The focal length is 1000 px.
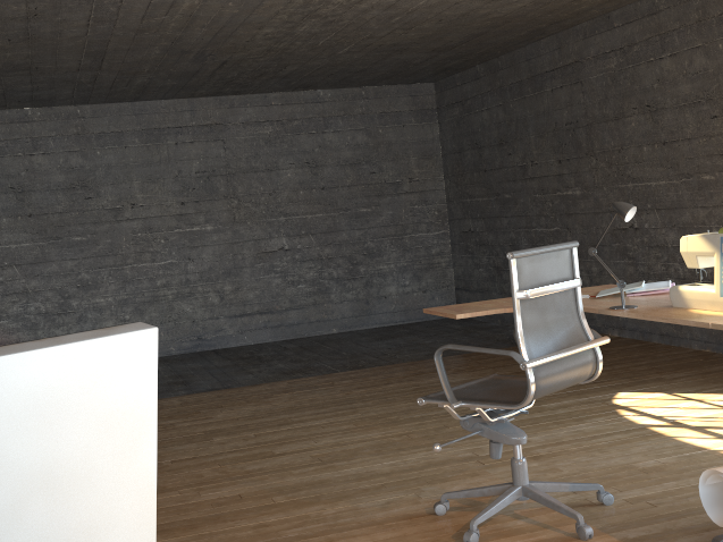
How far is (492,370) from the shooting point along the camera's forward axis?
7.09 meters

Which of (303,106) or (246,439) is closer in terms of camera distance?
(246,439)

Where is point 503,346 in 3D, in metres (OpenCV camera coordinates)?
(1.21, 0.64, 8.66)

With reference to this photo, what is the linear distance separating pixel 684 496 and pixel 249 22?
4.09 meters

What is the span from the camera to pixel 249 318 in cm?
1042

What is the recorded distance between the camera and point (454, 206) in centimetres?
1085

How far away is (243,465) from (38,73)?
410 centimetres

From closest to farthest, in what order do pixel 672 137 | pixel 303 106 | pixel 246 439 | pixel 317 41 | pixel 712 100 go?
pixel 246 439, pixel 712 100, pixel 672 137, pixel 317 41, pixel 303 106

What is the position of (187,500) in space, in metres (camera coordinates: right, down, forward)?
(-0.77, 1.01, 4.51)

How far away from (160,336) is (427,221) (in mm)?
3118

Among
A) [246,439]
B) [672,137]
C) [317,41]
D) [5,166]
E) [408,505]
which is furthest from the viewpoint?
[5,166]

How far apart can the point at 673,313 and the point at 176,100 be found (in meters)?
7.42

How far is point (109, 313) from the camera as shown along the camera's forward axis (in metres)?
9.98

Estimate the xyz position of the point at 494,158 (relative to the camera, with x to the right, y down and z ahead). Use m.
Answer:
(1.30, -1.11, 9.78)

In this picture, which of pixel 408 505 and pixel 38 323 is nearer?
pixel 408 505

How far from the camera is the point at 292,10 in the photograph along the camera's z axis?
628 centimetres

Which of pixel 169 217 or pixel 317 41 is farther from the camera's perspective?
pixel 169 217

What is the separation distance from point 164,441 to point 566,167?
4.35m

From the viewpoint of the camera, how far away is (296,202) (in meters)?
10.5

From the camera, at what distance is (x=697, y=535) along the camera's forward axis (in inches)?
138

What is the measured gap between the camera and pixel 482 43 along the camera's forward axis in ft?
27.9

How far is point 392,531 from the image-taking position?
151 inches

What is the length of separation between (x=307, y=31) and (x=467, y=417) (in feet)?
13.1
